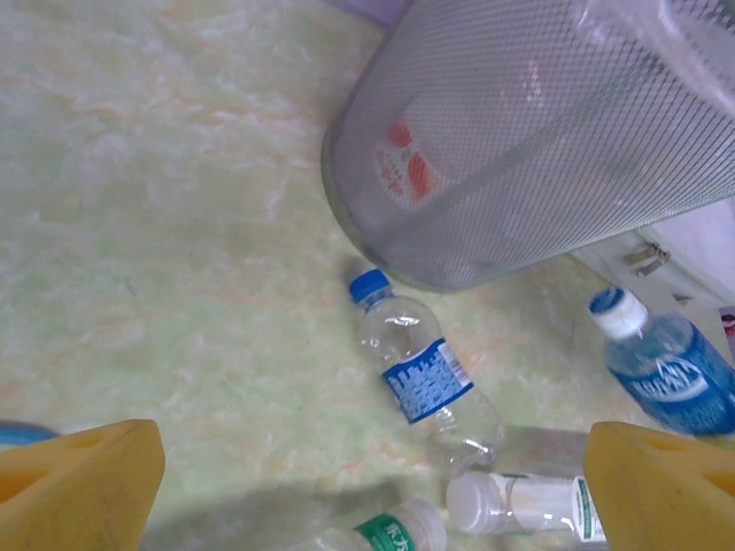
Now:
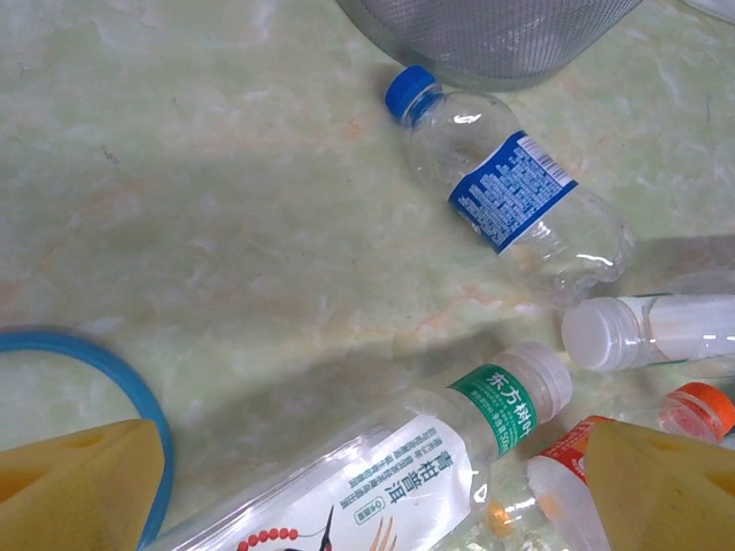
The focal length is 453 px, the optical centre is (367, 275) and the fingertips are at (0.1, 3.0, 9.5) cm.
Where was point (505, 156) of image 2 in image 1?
[428, 357]
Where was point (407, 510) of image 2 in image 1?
out of view
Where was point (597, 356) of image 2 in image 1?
[469, 520]
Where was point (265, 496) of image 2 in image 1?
out of view
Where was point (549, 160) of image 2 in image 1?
[457, 364]
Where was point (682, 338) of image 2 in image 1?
[530, 514]
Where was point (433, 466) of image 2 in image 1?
out of view
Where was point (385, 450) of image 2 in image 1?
out of view
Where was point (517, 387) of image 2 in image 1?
[406, 538]
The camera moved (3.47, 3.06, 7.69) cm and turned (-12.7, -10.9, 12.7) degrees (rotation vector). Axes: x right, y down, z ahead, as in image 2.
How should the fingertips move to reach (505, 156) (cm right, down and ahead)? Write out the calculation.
Same point in image 1: (428, 357)
Lens distortion: small
Without the rotation = (428, 357) rotated by (12.7, 10.9, -12.7) degrees = (524, 232)
Disparity in y = 232 - 156 = 76 px
Pixels from centre = 232 - 275 = -43 px
Depth = (focal length × move down - pixels from centre × move ahead) / disparity = (453 × 3.06 - (-43) × 7.69) / 76 = (1386.18 - (-330.67)) / 76 = 1716.85 / 76 = 22.6 cm
Right of the camera = (x - centre x) × depth / focal length = (505 - 367) × 22.6 / 453 = 6.9 cm
Down from the camera = (y - centre y) × depth / focal length = (156 - 275) × 22.6 / 453 = -5.9 cm
From the fingertips = (right, down, depth) - fingertips = (6.9, -5.9, 22.6) - (0.1, 3.0, 9.5) = (6.8, -8.9, 13.1) cm
Would closing now pinch that exact spot? no
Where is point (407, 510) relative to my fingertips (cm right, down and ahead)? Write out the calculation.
Same point in image 1: out of view, so can't triangulate
Depth by eye ≈ 17.1 cm
Right of the camera = (x - centre x) × depth / focal length = (407 - 367) × 17.1 / 453 = 1.5 cm
Down from the camera = (y - centre y) × depth / focal length = (510 - 275) × 17.1 / 453 = 8.9 cm
From the fingertips = (right, down, depth) - fingertips = (1.5, 8.9, 17.1) - (0.1, 3.0, 9.5) = (1.4, 5.9, 7.6) cm
Would closing now pinch that exact spot? no
